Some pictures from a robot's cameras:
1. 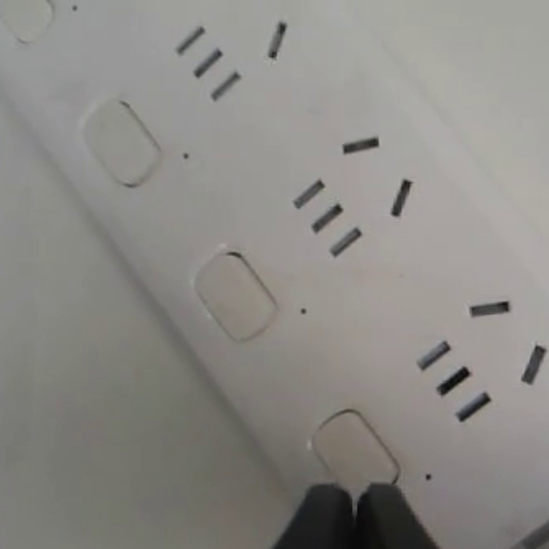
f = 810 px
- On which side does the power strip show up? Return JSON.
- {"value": "right"}
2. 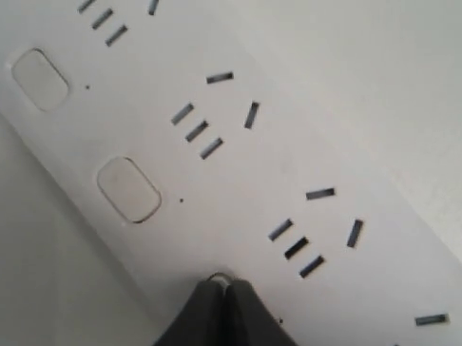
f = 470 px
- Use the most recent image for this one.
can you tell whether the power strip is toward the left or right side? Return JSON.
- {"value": "left"}
